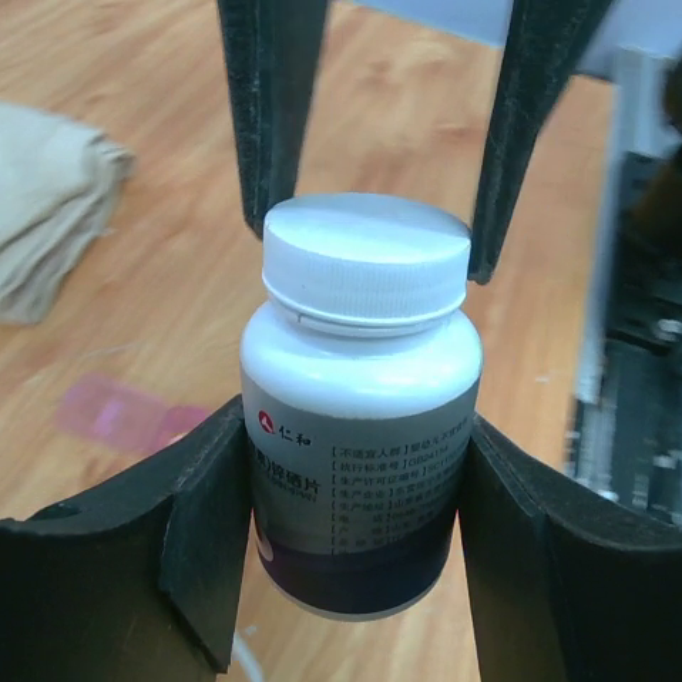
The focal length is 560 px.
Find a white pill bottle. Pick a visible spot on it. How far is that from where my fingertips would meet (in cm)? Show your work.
Where the fingertips would meet: pixel (359, 416), depth ~ 14.9 cm
White pill bottle: pixel (360, 413), depth ~ 9.5 cm
Forward = object depth - fingertip depth = 9.5 - 14.9 = -5.4 cm
Right of the fingertips ~ 0.1 cm
Down from the fingertips ~ -0.7 cm
Straight-line distance = sqrt(forward**2 + right**2 + down**2) = sqrt((-5.4)**2 + 0.1**2 + (-0.7)**2) = 5.4 cm
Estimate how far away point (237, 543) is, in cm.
11.9
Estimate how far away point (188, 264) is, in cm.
32.0
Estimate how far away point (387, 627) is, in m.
0.22
